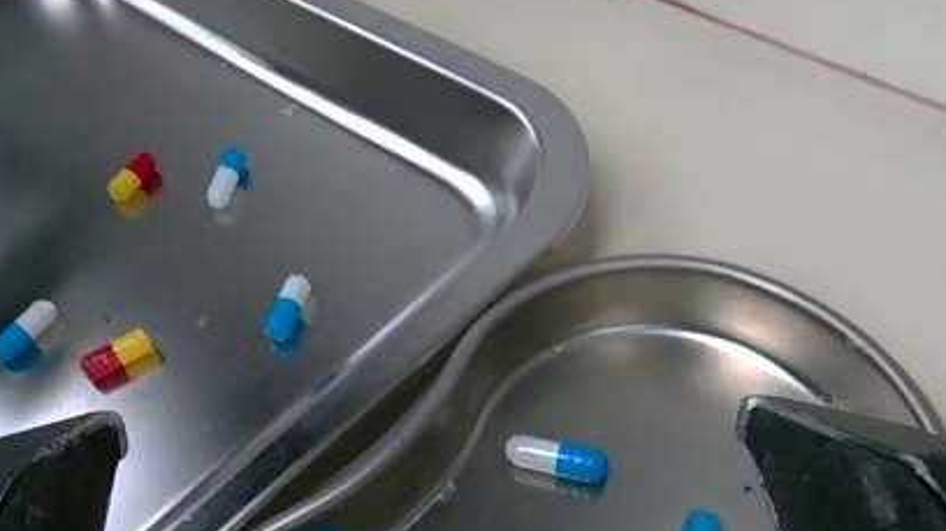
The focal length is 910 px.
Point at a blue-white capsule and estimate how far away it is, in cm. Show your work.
Location: (571, 462)
Edges: (505, 449), (607, 469)
Span in pixels = √((607 − 505)² + (469 − 449)²) = 104 px
Physical span ≈ 2.3 cm
Depth = focal length × physical span ÷ span in pixels = 910 × 2.3 ÷ 104 = 20.1 cm
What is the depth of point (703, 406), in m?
0.202
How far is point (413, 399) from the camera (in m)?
0.206
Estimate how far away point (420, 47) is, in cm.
27.0
